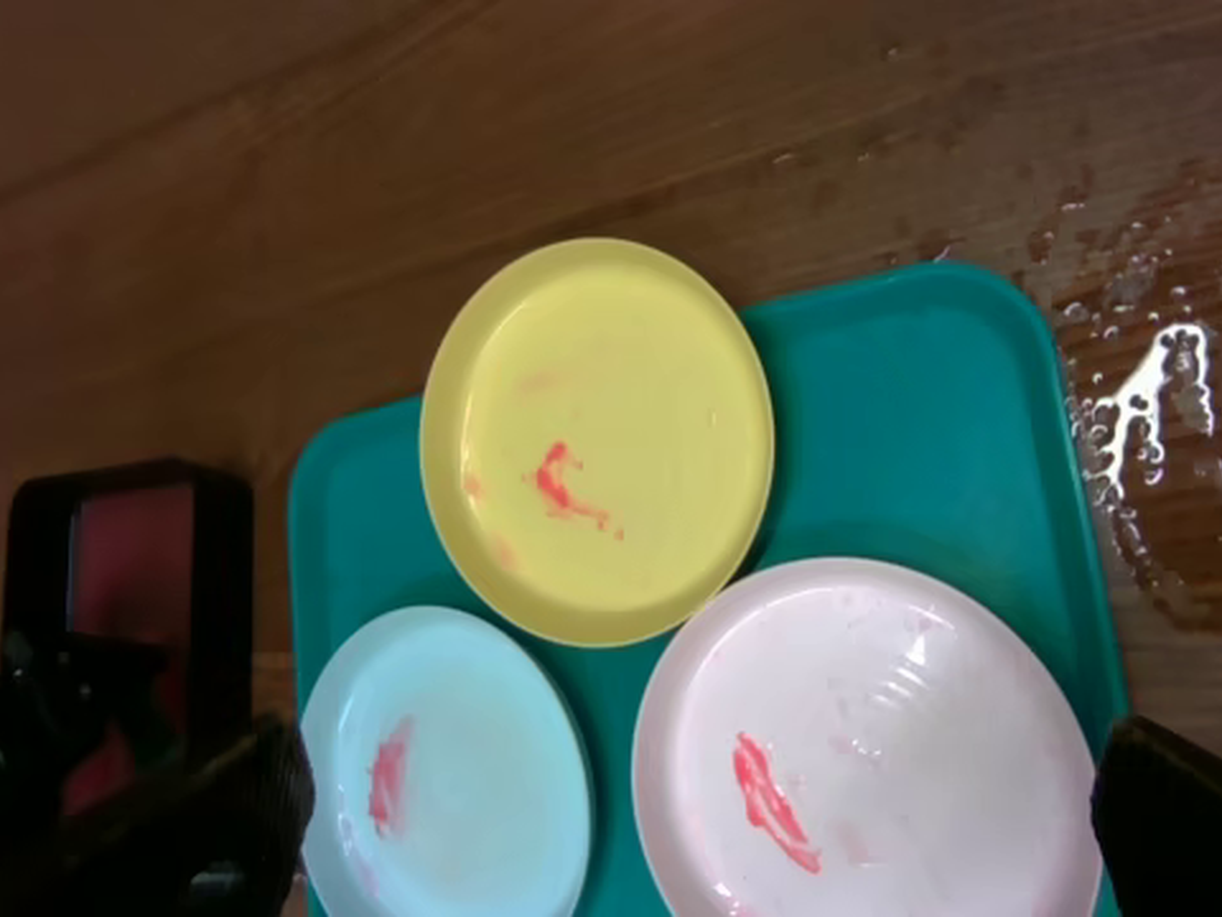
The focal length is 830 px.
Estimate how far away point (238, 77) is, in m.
0.564
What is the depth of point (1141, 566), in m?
0.309
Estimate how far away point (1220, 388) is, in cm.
30.5
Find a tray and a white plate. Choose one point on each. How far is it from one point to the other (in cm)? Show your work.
Tray: at (927, 467), depth ≈ 34.3 cm
White plate: at (843, 676), depth ≈ 34.1 cm
Difference in the image plane ≈ 9.3 cm
Depth difference = 34.3 − 34.1 = 0.2 cm
Distance = √(difference in the image plane² + depth difference²) = √(9.3² + 0.2²) = 9.3 cm
